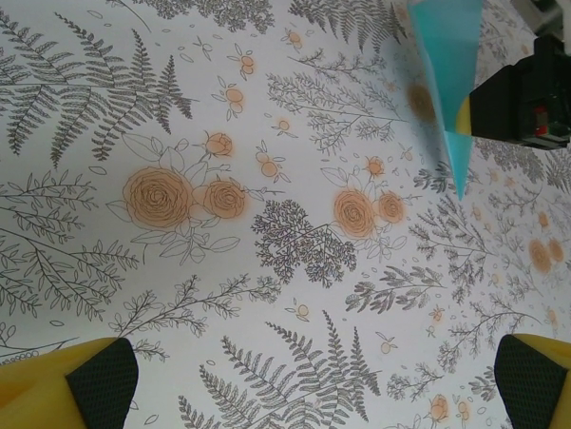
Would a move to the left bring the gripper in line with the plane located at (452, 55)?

No

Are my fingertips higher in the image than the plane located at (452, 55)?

No.

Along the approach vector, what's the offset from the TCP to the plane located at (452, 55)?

The plane located at (452, 55) is 29.8 cm ahead.

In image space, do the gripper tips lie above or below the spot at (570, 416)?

The gripper tips appear above the spot at (570, 416) in the photo.

